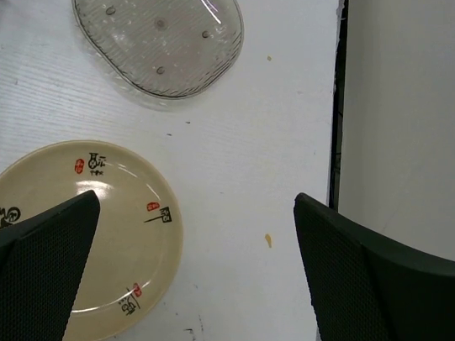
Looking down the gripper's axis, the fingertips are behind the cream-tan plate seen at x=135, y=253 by 3.4 centimeters.
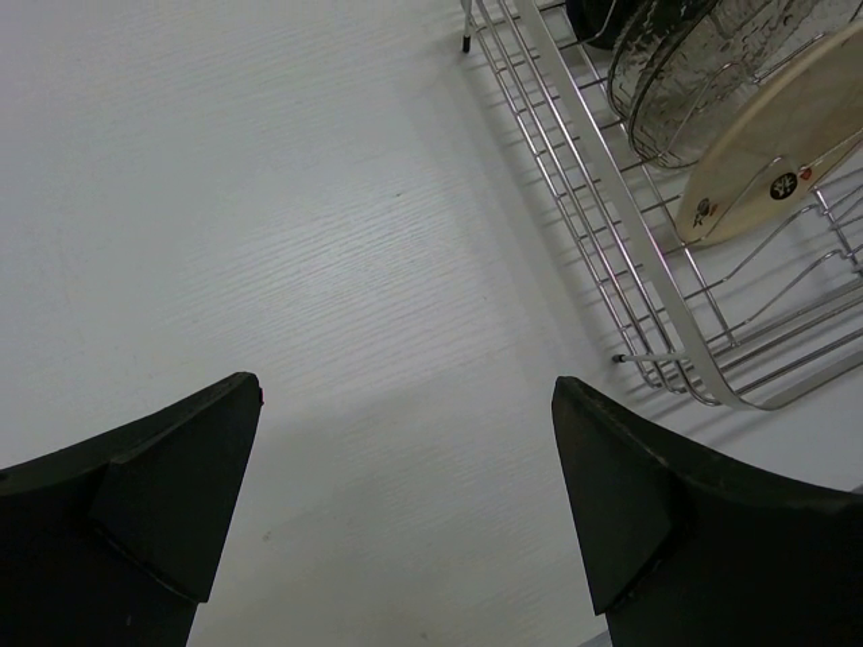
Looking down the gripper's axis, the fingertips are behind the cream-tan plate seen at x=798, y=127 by 17.5 centimeters.
